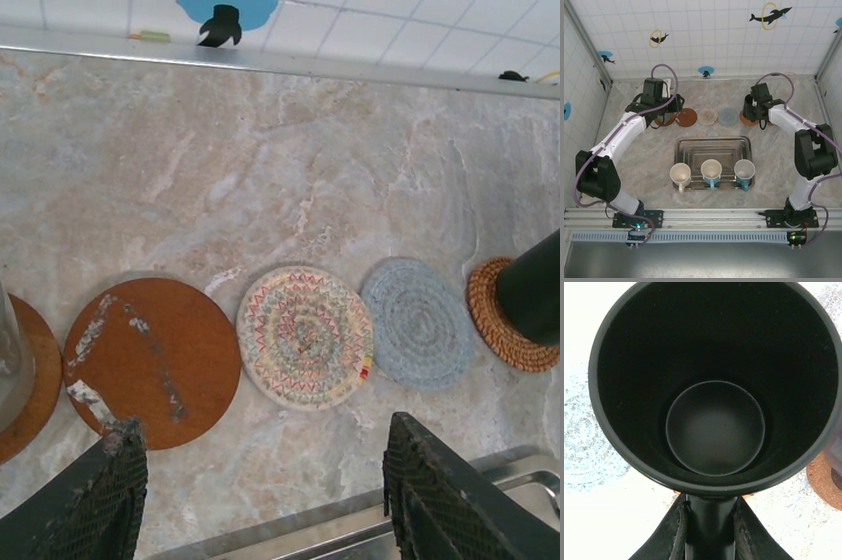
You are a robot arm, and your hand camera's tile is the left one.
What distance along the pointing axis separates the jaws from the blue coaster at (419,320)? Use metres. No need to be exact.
0.24 m
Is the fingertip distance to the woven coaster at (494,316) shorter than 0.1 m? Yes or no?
no
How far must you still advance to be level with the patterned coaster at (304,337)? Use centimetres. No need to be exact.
21 cm
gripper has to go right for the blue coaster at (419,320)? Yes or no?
yes
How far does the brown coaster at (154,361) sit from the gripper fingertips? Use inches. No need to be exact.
8 in
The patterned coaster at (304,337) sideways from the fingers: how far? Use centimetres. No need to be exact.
3 cm right
